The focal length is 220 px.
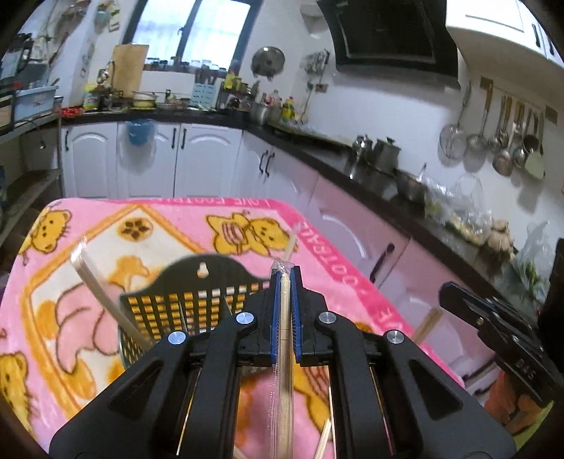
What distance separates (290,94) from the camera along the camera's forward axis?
1.760 meters

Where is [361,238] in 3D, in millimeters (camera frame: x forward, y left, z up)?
(585, -223, -39)

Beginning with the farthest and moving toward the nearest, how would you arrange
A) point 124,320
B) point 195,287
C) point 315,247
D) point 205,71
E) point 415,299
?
1. point 205,71
2. point 315,247
3. point 415,299
4. point 195,287
5. point 124,320

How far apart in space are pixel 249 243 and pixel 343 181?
0.326m

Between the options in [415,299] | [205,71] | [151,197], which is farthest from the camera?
[205,71]

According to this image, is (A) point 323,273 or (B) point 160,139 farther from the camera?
(B) point 160,139

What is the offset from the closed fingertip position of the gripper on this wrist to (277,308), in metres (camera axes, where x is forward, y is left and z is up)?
(-0.042, 0.002, -0.001)

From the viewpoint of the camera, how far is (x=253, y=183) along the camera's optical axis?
3.961 ft

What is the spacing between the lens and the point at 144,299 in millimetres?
171

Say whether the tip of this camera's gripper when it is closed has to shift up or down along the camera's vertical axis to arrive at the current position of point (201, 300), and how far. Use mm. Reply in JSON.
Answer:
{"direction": "down", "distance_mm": 45}

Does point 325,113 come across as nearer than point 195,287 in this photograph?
No

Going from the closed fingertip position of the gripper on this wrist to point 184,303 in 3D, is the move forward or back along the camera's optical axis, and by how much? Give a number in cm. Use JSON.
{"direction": "forward", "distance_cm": 6.8}

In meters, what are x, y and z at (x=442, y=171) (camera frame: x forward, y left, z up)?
(0.786, -0.747, 0.250)

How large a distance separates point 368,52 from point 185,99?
1299 millimetres

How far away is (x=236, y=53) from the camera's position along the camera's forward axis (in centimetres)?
144.3

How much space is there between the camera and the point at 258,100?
1.667m

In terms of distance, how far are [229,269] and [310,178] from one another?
62.5 cm

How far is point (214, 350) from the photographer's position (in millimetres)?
61

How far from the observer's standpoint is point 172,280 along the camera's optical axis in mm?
177

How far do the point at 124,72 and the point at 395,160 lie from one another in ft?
6.480

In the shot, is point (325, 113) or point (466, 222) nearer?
point (466, 222)

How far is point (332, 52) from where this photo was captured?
1.312 m

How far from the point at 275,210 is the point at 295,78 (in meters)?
1.675

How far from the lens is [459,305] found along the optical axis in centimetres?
10.6

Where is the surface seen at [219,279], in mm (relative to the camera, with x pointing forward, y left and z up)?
(204, 62, -53)

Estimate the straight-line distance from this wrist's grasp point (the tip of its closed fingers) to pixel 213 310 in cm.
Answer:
13.6

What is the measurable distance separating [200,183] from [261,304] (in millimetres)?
1443
